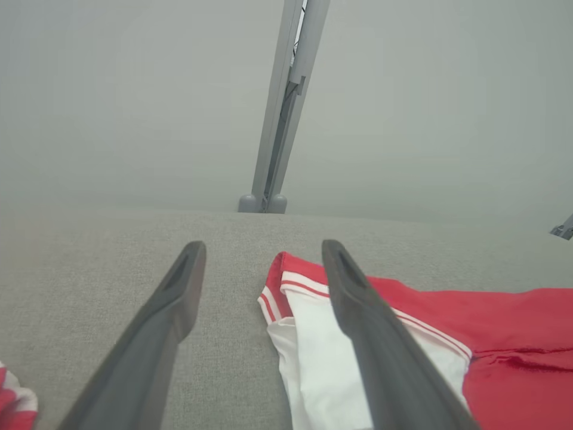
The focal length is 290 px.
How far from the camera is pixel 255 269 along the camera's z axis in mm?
295

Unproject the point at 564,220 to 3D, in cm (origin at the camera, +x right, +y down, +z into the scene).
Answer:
(88.7, 1.6, 94.7)

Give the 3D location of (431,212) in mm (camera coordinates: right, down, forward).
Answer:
(398, -6, 822)

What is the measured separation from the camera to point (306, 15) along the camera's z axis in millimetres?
508

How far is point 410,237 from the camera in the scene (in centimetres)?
42.6

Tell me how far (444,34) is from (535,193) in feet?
1.88

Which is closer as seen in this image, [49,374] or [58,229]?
[49,374]

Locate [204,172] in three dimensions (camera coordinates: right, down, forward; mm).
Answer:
(-172, -88, 614)

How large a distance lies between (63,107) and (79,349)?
0.47 metres

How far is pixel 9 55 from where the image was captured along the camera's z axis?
42.4cm

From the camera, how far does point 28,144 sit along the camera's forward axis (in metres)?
0.50

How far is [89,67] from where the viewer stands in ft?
1.52

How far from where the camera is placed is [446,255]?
0.40 meters

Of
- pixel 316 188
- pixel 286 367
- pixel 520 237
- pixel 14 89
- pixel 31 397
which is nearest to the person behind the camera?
pixel 31 397

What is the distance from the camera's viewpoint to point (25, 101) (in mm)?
464

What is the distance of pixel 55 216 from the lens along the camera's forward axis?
307mm

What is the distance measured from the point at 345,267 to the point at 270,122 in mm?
541

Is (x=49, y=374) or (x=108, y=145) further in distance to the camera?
(x=108, y=145)

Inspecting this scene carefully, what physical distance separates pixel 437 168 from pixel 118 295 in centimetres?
74.3

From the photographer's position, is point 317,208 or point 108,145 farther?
point 317,208

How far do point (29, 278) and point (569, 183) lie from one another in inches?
47.77

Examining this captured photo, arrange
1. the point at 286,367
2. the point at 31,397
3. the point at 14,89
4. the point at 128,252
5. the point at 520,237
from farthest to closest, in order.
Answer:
the point at 520,237 > the point at 14,89 > the point at 128,252 > the point at 286,367 > the point at 31,397

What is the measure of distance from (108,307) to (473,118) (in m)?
0.78
